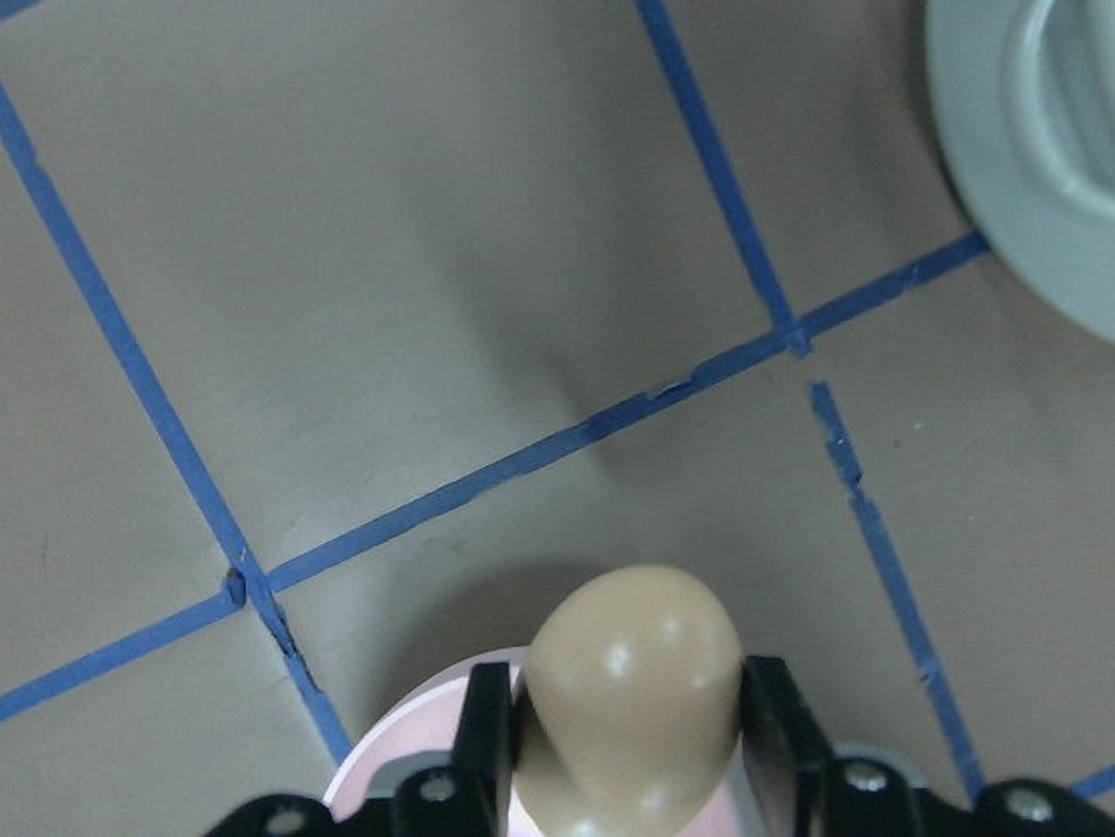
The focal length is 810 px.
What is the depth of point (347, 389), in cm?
32.2
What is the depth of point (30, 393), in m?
0.316
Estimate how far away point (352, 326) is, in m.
0.319
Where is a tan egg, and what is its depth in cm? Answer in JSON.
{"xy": [633, 666], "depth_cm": 14.5}
